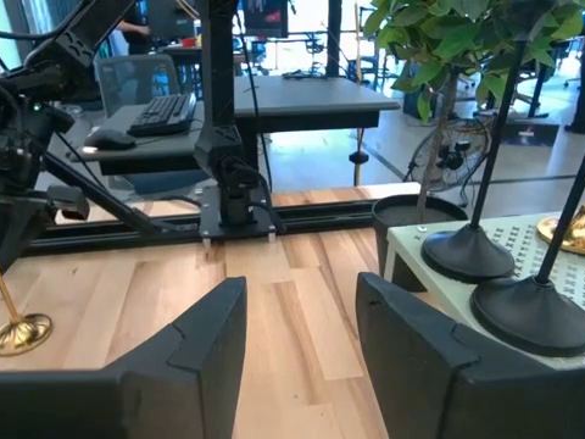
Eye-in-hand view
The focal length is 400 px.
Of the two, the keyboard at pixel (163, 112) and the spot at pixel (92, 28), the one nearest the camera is the spot at pixel (92, 28).
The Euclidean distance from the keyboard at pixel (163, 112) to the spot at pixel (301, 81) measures 448 mm.
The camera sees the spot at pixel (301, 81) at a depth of 1267 mm.
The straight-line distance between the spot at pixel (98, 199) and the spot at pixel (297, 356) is 392 mm.
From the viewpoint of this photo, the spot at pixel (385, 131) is 4263 mm away.
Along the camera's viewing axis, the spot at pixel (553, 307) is 247 mm out.
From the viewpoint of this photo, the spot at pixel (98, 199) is 594 mm away.
